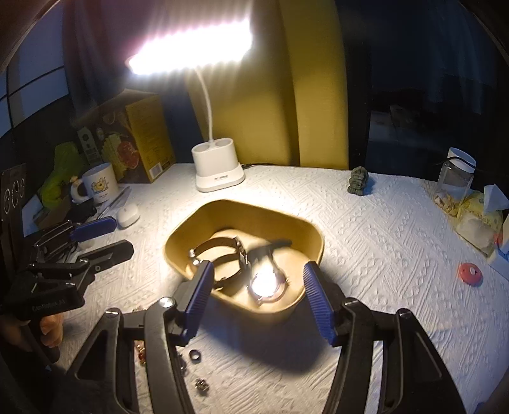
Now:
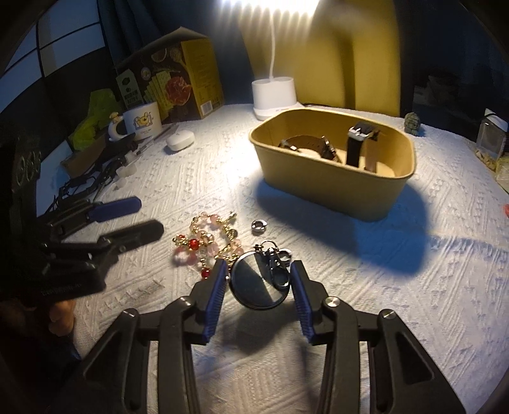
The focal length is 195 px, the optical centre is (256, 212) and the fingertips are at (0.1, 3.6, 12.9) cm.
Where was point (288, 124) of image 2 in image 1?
[209, 216]
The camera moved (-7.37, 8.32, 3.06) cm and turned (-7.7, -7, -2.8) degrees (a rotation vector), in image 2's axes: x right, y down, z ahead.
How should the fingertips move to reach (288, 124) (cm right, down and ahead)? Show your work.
Match in image 1: (209, 216)
Lens distortion: too large to triangulate
Estimated depth ~ 23.5 cm
Right of the camera ~ 4.1 cm
Down from the camera ~ -11.6 cm
Offset = (right, down, depth) - fingertips = (4.1, -11.6, 23.5) - (0.1, 3.6, 12.9) = (4.0, -15.2, 10.6) cm
Between the fingers? no
